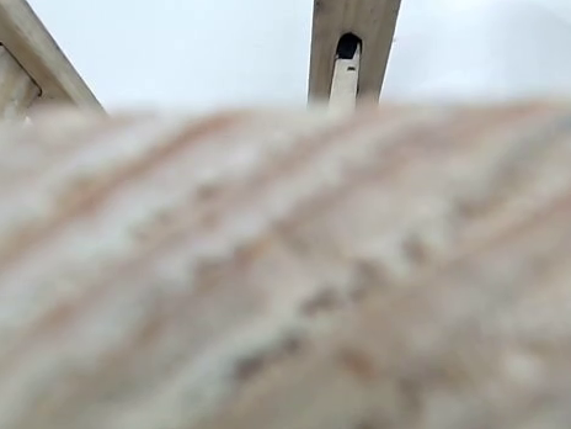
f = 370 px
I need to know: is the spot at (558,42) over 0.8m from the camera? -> nope
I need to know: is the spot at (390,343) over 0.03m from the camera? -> yep
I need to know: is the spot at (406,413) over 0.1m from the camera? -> nope
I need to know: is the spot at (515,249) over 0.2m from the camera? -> nope
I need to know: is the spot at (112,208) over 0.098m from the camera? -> nope
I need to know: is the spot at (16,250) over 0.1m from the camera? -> nope
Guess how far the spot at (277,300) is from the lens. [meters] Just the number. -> 0.062
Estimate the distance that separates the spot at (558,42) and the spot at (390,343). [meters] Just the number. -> 0.420
